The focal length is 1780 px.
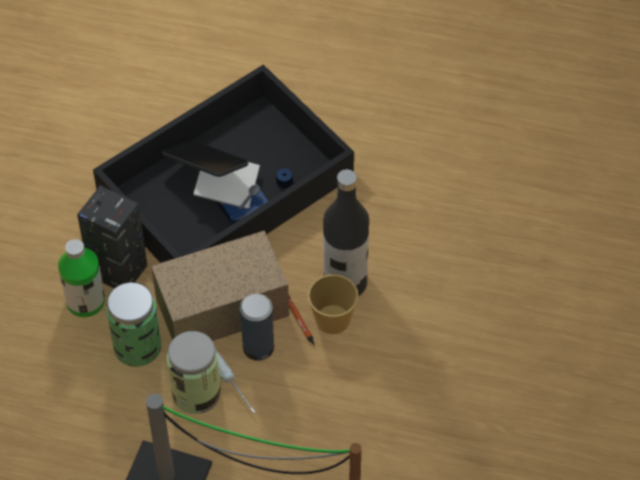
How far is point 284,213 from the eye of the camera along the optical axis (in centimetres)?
312.7

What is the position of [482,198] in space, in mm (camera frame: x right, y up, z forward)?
(289, 74, 3178)

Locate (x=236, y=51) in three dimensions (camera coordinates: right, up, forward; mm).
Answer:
(-158, 356, 3376)

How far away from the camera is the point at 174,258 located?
302.0 cm

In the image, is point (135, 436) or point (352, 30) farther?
point (352, 30)

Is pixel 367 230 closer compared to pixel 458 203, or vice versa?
pixel 367 230

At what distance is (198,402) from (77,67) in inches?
31.13

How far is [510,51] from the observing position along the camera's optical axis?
337.3cm

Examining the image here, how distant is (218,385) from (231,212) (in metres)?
0.361

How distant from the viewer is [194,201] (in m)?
3.173

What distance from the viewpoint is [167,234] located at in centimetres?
313.3

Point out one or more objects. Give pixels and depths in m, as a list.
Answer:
- cup (332, 302): 3.041 m
- bottle (346, 234): 2.900 m

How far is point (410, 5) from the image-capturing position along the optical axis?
3440 mm

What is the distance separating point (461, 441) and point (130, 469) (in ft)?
1.760

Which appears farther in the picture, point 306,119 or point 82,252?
point 306,119

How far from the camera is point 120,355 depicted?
2.963 meters

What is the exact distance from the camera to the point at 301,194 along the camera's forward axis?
3.122 metres

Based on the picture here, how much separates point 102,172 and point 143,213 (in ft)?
0.346
